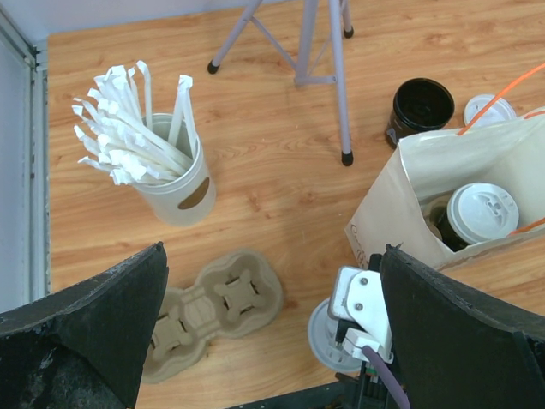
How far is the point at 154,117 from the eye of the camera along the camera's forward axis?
480 mm

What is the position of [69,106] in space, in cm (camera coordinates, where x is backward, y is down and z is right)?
(-65.8, -17.3, -35.9)

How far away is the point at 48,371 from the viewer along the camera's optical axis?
7.0 centimetres

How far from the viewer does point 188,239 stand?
57.8 centimetres

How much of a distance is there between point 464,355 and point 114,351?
0.287ft

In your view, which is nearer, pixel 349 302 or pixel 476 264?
pixel 349 302

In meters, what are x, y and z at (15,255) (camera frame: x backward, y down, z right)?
(-0.589, 0.082, -0.409)

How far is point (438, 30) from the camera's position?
28.91 inches

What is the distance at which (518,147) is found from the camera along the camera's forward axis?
0.45 metres

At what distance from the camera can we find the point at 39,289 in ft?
1.86

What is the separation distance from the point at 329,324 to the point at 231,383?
0.586 ft

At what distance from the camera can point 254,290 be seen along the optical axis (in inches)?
20.41

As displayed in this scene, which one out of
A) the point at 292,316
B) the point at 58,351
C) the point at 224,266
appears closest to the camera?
the point at 58,351

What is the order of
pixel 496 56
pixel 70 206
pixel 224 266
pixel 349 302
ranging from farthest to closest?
pixel 496 56, pixel 70 206, pixel 224 266, pixel 349 302

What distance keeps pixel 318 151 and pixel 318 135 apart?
0.03 metres

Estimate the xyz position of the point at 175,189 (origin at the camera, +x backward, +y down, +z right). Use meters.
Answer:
(-0.463, -0.018, -0.121)

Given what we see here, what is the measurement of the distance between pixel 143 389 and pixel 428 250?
418mm

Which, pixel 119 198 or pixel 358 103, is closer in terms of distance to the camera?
pixel 119 198

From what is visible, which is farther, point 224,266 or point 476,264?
point 476,264

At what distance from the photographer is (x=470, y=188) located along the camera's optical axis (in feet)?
1.61

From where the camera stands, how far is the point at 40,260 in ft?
1.91

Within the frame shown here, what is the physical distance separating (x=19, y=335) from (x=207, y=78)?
0.68 m
